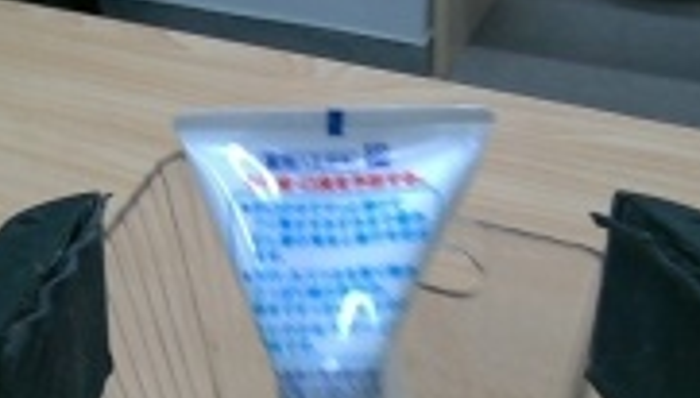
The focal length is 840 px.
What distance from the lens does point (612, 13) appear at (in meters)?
1.57

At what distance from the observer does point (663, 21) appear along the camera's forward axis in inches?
60.51

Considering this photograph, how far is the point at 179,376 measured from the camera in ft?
0.77

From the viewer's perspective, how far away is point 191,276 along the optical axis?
0.22 meters

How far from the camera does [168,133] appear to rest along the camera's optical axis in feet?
1.40

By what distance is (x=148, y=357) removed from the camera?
0.22 m

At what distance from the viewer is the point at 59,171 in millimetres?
404

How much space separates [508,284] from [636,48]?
4.537ft

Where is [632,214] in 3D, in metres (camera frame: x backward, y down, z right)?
(-0.096, 0.002, 0.031)

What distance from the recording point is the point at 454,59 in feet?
4.73

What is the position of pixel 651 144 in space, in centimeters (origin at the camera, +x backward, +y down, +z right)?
(-40.2, -2.5, 13.9)

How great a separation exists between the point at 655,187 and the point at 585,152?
0.04 meters

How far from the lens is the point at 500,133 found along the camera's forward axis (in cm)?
41.4

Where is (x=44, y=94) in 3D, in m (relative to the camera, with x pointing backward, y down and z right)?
(-0.462, -0.059, -0.173)
